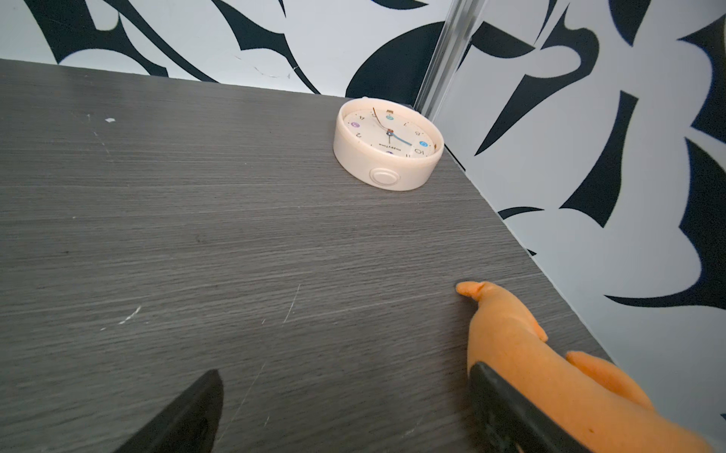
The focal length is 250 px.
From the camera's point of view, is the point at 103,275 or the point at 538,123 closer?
the point at 103,275

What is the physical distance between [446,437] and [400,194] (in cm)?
19.8

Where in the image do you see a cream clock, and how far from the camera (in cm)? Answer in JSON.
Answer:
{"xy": [389, 144], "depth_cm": 27.1}

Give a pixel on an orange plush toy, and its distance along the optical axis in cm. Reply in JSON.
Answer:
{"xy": [510, 353], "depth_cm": 13.1}

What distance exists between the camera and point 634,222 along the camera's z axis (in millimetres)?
234

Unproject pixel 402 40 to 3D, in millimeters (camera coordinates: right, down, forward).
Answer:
(76, -279, 407)

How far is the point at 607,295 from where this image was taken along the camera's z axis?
255mm

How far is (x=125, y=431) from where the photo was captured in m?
0.12

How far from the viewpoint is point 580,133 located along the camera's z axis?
267 millimetres

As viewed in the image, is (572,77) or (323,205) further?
(572,77)

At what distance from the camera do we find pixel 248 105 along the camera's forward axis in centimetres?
34.3

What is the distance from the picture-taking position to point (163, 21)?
0.32 m

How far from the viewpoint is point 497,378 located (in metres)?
0.08

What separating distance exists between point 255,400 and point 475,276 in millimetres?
188

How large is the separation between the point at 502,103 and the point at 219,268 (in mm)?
391

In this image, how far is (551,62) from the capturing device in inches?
11.35

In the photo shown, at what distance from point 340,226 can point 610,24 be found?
310 mm

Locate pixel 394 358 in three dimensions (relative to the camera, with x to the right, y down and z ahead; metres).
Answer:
(0.025, 0.078, 0.161)
